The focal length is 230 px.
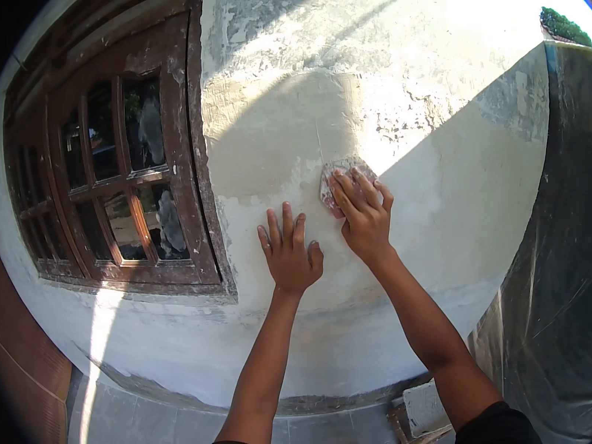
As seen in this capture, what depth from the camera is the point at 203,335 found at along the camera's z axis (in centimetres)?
56.0

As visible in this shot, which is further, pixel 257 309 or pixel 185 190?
pixel 257 309

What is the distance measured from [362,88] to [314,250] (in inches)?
11.77

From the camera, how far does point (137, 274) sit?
496 millimetres

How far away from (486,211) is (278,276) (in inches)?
20.16

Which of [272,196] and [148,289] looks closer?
[272,196]

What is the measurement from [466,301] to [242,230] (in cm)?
71.8

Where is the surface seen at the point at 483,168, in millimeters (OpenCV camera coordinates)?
(410, -123, 364)

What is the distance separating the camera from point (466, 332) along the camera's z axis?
719 mm

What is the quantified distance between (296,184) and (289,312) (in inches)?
9.10

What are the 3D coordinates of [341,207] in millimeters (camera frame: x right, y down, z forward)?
(73, -24, 356)

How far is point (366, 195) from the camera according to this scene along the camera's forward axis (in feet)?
1.127

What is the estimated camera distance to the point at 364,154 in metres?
0.358

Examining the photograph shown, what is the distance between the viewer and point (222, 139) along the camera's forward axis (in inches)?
13.20

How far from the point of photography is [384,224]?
351mm

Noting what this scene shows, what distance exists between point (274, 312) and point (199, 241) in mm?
217

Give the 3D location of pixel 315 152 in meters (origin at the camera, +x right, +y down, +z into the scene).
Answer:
(0.030, -0.113, 0.356)

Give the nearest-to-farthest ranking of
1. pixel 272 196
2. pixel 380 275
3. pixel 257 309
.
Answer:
pixel 380 275 < pixel 272 196 < pixel 257 309

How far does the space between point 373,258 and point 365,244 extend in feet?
0.100

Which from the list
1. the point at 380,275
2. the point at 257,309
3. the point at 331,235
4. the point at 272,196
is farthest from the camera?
the point at 257,309

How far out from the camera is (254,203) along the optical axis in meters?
0.390

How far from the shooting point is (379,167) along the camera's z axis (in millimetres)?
369
